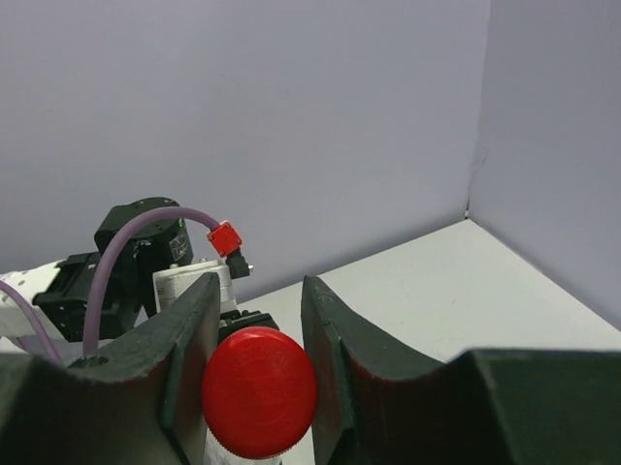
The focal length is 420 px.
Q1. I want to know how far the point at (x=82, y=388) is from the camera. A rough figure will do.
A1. The point at (x=82, y=388) appears at a camera distance of 40 mm.

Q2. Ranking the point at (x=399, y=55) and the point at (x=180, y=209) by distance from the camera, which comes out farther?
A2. Between the point at (x=399, y=55) and the point at (x=180, y=209), the greater distance from the camera belongs to the point at (x=399, y=55).

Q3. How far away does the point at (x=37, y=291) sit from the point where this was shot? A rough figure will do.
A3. In camera coordinates, the point at (x=37, y=291) has a depth of 369 mm.

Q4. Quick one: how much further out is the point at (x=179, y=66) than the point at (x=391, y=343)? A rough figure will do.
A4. The extra depth of the point at (x=179, y=66) over the point at (x=391, y=343) is 502 mm.

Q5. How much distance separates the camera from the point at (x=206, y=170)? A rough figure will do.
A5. The point at (x=206, y=170) sits 695 mm from the camera.

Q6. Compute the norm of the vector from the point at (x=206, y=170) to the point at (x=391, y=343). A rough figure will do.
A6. A string stretched from the point at (x=206, y=170) to the point at (x=391, y=343) would measure 649 mm.

